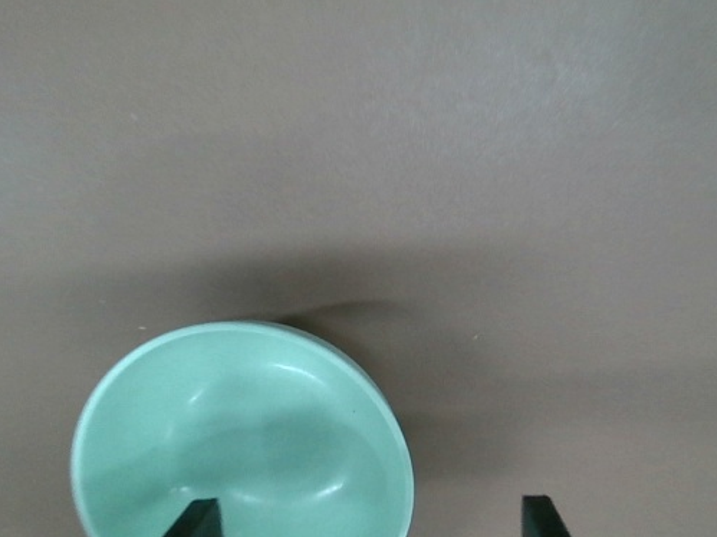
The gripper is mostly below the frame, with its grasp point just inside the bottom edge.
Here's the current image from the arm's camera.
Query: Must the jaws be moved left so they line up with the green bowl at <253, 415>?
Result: Yep.
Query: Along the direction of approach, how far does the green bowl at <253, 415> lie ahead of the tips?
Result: The green bowl at <253, 415> is 95 mm ahead.
